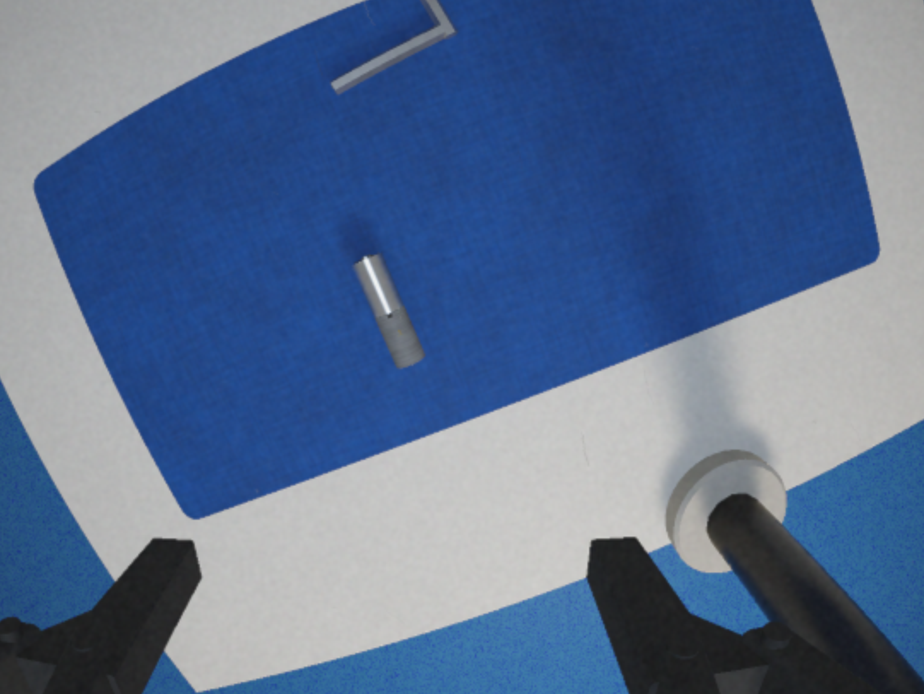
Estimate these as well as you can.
[INFO] the point at (x=844, y=265) L/R of the jaws: right
[INFO] L/R offset from the gripper to the point at (x=209, y=380) (cm): 13.3 to the left
[INFO] the hex key above/below tool axis (wrist cam) (cm): 14.8 up
[INFO] end effector approach offset of the hex key (cm): 25.3
